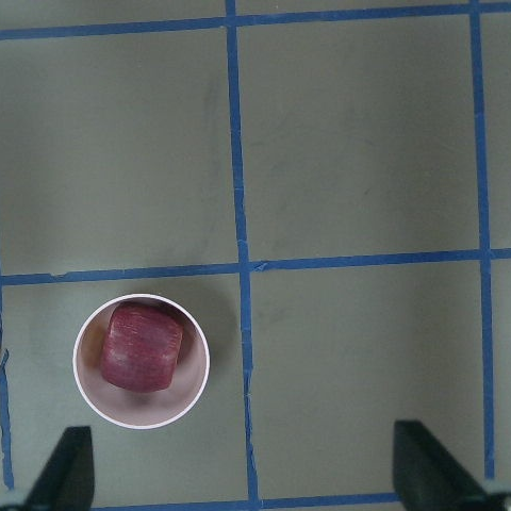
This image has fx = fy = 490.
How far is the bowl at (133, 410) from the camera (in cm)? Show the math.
Real size ≈ 12.1 cm
Edge pixels: (72, 361), (209, 361)
Size in the image = 209 - 72 = 137 px
Depth = focal length * real size / size in the image = 490 * 12.1 / 137 = 43.3 cm
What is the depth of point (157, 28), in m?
0.476
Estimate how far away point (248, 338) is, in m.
0.490
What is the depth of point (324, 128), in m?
0.479
